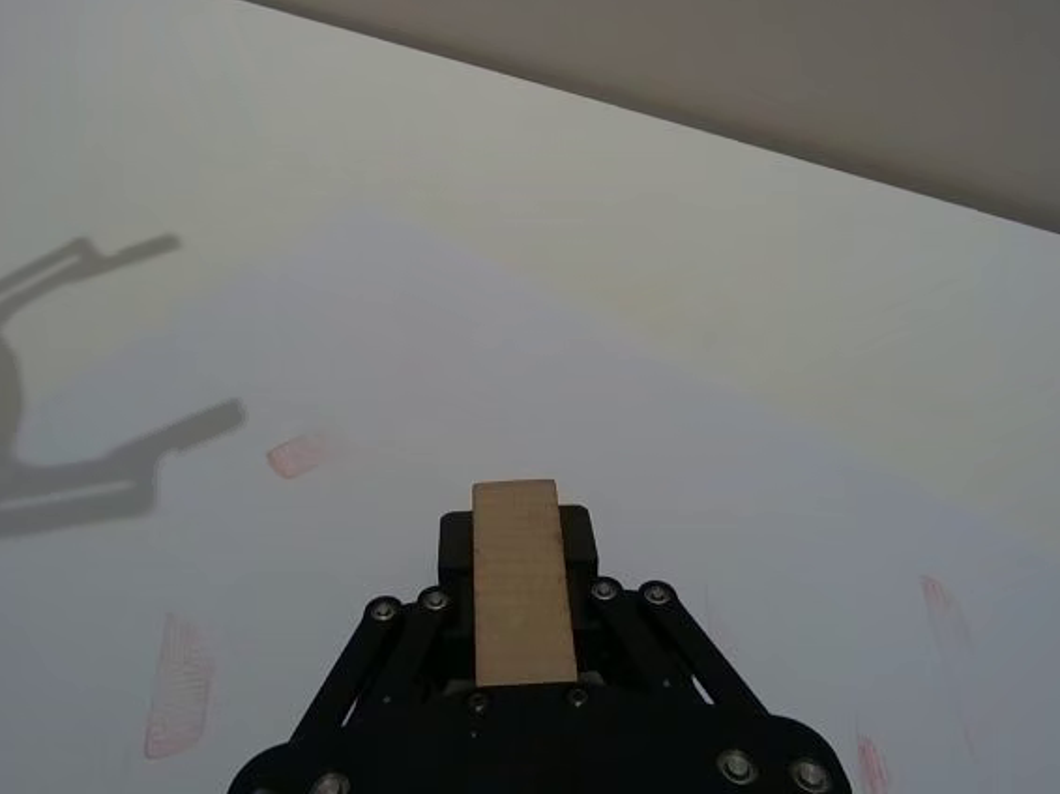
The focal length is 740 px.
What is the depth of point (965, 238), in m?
0.251
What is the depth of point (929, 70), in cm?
25.4
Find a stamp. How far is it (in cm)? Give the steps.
Location: (519, 579)
Edge pixels: (475, 584), (567, 580)
Size in the image = sqrt((567 - 475)^2 + (584 - 580)^2) = 92 px
True size: about 1.9 cm
Distance from the camera = focal length * true size / size in the image = 740 * 1.9 / 92 = 15.3 cm
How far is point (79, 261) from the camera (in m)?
0.256
